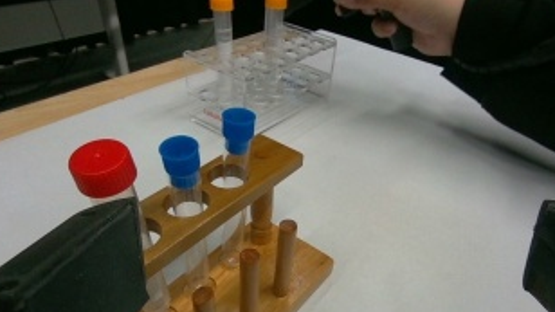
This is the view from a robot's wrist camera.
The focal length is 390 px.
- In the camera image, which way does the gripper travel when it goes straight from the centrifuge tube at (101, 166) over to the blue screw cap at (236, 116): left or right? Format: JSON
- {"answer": "right"}
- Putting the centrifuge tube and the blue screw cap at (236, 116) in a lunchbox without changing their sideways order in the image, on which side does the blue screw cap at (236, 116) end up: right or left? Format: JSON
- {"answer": "right"}
